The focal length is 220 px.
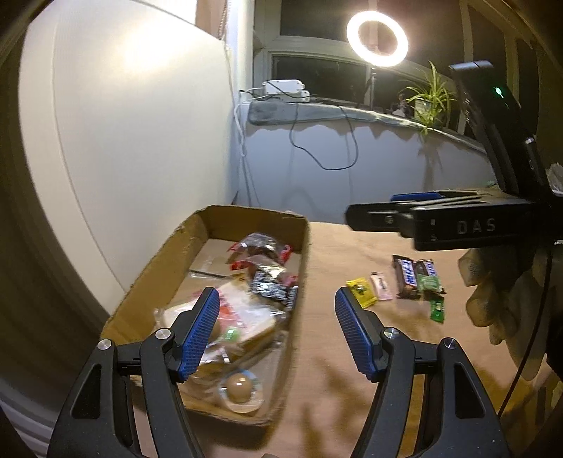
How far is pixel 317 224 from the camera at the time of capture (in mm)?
386

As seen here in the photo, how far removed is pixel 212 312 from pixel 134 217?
0.195 meters

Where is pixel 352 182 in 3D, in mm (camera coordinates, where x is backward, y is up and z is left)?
(-754, 188, -277)

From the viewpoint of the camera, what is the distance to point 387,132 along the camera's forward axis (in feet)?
2.044

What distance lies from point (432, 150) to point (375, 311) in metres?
0.745

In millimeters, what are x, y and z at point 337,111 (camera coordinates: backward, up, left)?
(-602, 393, -195)

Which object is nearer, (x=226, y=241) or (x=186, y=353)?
(x=186, y=353)

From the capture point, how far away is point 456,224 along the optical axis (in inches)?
2.88

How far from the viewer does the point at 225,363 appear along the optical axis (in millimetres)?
160

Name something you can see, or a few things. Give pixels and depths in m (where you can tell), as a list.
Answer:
- yellow packet [360, 292]
- table [351, 405]: 0.148 m
- cardboard box [154, 282]: 0.216 m

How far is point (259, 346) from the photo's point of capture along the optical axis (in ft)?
0.603

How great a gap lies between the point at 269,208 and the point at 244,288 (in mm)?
636

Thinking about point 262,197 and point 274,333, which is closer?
point 274,333

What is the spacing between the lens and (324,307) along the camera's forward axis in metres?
0.249

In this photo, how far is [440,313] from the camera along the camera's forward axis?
0.222 meters

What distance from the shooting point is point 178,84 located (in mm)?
266

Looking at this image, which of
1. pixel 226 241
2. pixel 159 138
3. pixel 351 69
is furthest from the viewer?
pixel 351 69

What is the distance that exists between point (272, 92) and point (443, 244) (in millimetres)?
712
